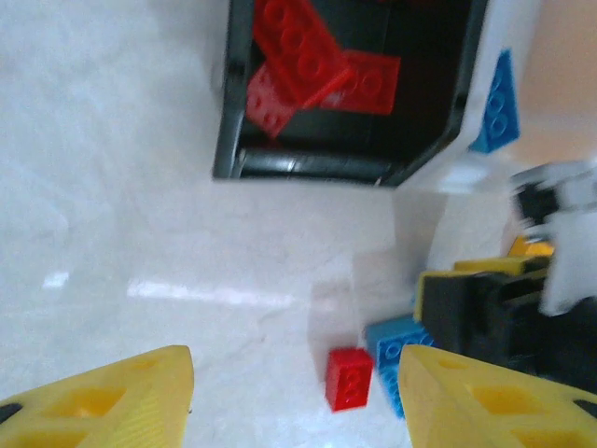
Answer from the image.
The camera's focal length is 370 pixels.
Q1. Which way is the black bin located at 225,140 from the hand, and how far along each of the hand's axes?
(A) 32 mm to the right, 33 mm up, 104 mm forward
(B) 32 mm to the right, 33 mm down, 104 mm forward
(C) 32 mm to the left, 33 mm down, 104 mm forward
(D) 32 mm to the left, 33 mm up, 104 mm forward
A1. (D)

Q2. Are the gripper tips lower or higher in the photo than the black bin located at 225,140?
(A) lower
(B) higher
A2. (A)

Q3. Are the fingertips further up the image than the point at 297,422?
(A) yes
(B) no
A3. (A)

